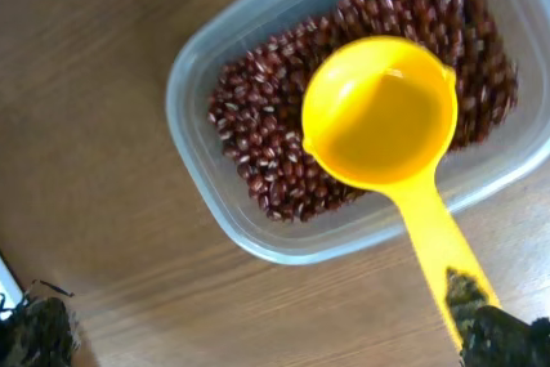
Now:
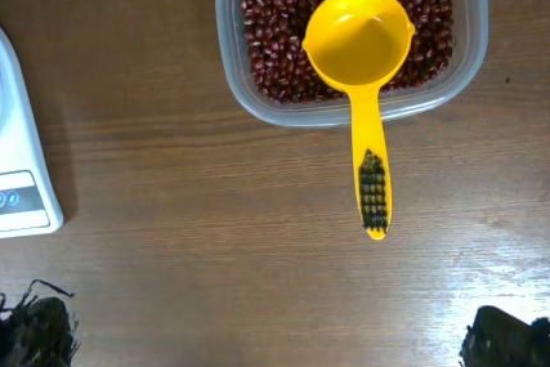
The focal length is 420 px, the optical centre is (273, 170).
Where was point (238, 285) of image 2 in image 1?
out of view
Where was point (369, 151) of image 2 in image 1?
[450, 270]
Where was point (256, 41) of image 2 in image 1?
[244, 156]
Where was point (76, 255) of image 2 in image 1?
out of view
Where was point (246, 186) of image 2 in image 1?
[297, 316]
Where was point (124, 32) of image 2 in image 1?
[96, 181]
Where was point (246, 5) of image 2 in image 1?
[215, 116]
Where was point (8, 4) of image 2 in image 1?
out of view
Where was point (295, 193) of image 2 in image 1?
[361, 309]
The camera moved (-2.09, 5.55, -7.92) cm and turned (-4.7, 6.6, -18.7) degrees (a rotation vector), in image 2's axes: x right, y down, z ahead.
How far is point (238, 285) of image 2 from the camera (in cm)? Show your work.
In image 1: out of view, so can't triangulate
Depth by eye ≈ 38.1 cm
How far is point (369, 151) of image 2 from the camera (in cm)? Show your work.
In image 1: (450, 270)
Lens distortion: small
Without the rotation = (450, 270) rotated by (4.7, -6.6, 18.7) degrees = (360, 273)
Parallax in y = 273 - 151 = 122 px
Pixels from centre = 273 - 170 = 103 px
Depth = (focal length * move down - pixels from centre * move ahead) / parallax = (420 * 5.55 - 103 * (-7.92)) / 122 = (2331 - (-815.76)) / 122 = 3146.76 / 122 = 25.8 cm
